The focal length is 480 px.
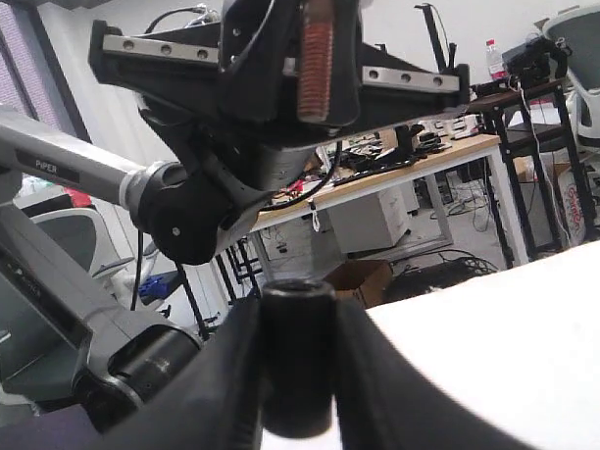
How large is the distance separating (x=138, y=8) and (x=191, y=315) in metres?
3.17

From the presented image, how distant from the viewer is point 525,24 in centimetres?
370.8

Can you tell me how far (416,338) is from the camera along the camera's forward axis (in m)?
0.61

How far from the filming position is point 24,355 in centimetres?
204.4

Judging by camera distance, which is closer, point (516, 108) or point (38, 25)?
point (516, 108)

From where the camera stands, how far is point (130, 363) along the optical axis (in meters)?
0.41

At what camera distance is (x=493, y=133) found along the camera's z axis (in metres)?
1.86

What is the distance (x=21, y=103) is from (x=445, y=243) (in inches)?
131.98

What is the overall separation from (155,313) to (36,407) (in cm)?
202.6

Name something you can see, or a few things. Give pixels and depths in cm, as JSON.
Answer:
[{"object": "black cylindrical sleeve", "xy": [297, 382], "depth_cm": 10.7}]

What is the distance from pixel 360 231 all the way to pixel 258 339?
10.333 feet

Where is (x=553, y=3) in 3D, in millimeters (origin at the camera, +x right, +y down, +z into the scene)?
(1957, -1711, 3672)

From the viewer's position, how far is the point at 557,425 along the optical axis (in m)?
0.41

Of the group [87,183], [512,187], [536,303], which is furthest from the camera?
[512,187]

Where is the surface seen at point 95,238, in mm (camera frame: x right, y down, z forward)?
(-1038, 69, 2452)

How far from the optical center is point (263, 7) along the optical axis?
0.604 feet

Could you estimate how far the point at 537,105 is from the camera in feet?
6.22

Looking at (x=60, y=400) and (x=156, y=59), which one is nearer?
(x=156, y=59)
